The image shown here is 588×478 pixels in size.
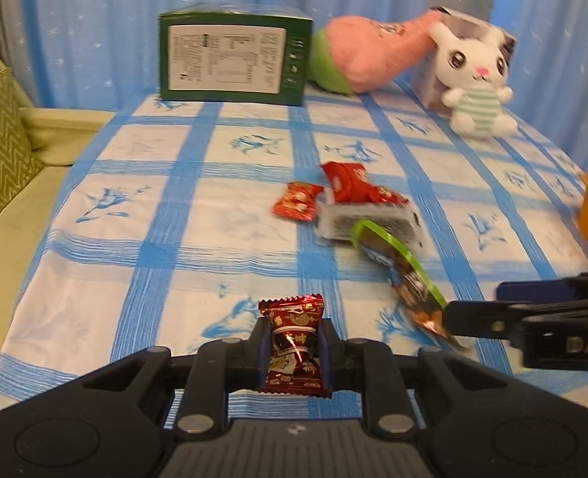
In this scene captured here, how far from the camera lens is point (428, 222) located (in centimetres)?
30.6

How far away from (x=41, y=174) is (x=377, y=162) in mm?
996

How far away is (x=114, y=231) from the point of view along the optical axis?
9.75 inches

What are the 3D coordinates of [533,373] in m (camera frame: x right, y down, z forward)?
(0.179, 0.100, 0.195)

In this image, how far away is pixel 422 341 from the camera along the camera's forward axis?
8.36 inches

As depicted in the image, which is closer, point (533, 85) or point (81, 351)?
point (81, 351)

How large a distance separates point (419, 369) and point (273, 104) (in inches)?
17.20

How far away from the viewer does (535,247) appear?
302 millimetres

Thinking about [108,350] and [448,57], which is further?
[448,57]

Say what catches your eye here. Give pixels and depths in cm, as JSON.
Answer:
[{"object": "larger red wrapper", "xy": [351, 182], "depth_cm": 29.7}, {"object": "small red packet", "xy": [299, 200], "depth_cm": 28.2}, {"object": "green-edged pouch", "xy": [402, 269], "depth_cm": 22.0}, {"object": "dark red candy", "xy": [294, 347], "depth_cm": 14.6}, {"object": "blue-checked tablecloth", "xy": [168, 237], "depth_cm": 25.2}, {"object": "grey packet", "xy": [341, 223], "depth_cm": 26.1}]

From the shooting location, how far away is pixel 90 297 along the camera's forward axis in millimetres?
202

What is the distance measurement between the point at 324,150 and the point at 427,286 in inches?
8.48

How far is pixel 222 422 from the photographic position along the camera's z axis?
0.061 m

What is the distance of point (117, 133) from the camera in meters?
0.358

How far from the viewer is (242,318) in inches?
8.30

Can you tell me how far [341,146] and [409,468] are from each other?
371mm

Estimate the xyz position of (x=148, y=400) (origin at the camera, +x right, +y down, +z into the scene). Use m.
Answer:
(-0.035, 0.039, 0.070)

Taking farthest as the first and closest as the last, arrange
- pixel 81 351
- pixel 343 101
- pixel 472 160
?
pixel 343 101, pixel 472 160, pixel 81 351
